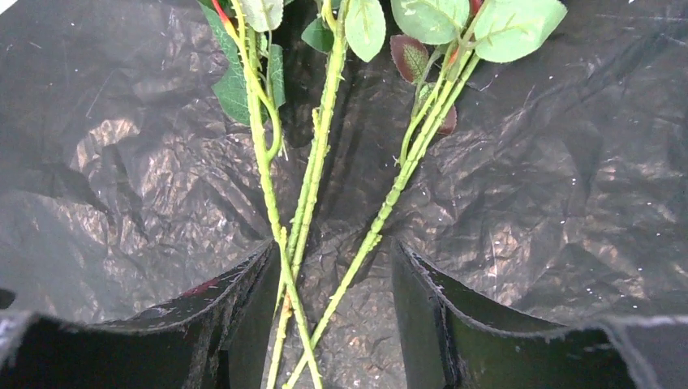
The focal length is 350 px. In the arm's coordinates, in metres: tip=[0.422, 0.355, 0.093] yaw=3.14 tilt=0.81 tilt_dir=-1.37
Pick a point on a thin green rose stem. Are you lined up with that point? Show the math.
Thin green rose stem: pixel (452, 88)
Spot straight below the gripper: (358, 222)
Offset right in the image ~ 0.051 m
Offset up in the image ~ 0.074 m
Image right, in the arm's axes = (cos(yaw), sin(yaw)) = (cos(3.14), sin(3.14)) = (-1.000, 0.002)
Image up, in the arm's axes = (-sin(yaw), cos(yaw)) = (-0.002, -1.000)
Move = offset right * image right + offset up * image up = 0.051 * (-1.000, 0.002) + 0.074 * (-0.002, -1.000) = (-0.051, -0.074) m
New position = tip + move = (0.422, 0.355) + (-0.051, -0.074) = (0.371, 0.281) m
Distance to move = sqrt((-0.051)**2 + (-0.074)**2) = 0.090 m
Lined up (within 0.02 m)? 0.090 >= 0.02, so no
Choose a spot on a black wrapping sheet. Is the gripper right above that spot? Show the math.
Black wrapping sheet: pixel (543, 204)
Spot straight below the gripper: (358, 222)
Offset right in the image ~ 0.102 m
Offset up in the image ~ 0.013 m
Image right, in the arm's axes = (cos(yaw), sin(yaw)) = (cos(3.14), sin(3.14)) = (-1.000, 0.002)
Image up, in the arm's axes = (-sin(yaw), cos(yaw)) = (-0.002, -1.000)
Move = offset right * image right + offset up * image up = 0.102 * (-1.000, 0.002) + 0.013 * (-0.002, -1.000) = (-0.102, -0.013) m
New position = tip + move = (0.422, 0.355) + (-0.102, -0.013) = (0.320, 0.342) m
Distance to move = sqrt((-0.102)**2 + (-0.013)**2) = 0.103 m
Lined up (within 0.02 m)? 0.103 >= 0.02, so no
